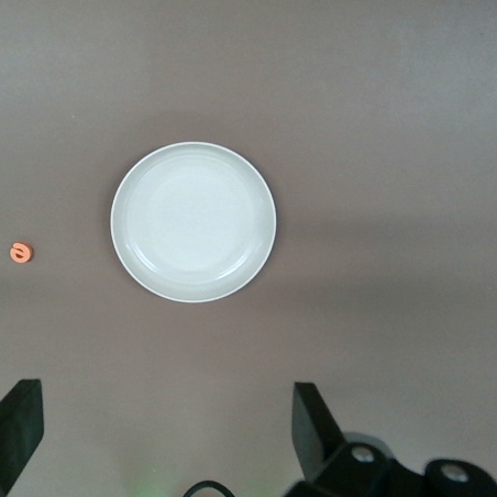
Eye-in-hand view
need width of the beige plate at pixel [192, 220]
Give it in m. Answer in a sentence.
The beige plate at pixel [192, 220] is roughly 0.200 metres across.
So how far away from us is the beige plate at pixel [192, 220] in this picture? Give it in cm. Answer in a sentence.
Looking through the camera, the beige plate at pixel [192, 220] is about 53.2 centimetres away.
